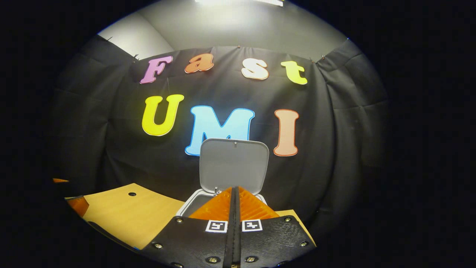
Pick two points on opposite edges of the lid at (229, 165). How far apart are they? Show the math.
Real size ≈ 19.2 cm
Endpoints: (199, 164), (267, 168)
Apparent size = sqrt((267 - 199)^2 + (168 - 164)^2) = 68 px
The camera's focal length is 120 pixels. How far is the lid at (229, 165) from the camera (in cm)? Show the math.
Depth = focal length * real size / apparent size = 120 * 19.2 / 68 = 33.9 cm
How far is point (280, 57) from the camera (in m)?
0.710
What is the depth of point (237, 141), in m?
0.308
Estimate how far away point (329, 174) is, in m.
0.583
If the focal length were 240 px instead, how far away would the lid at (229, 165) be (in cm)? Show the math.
Depth = focal length * real size / apparent size = 240 * 19.2 / 68 = 67.8 cm
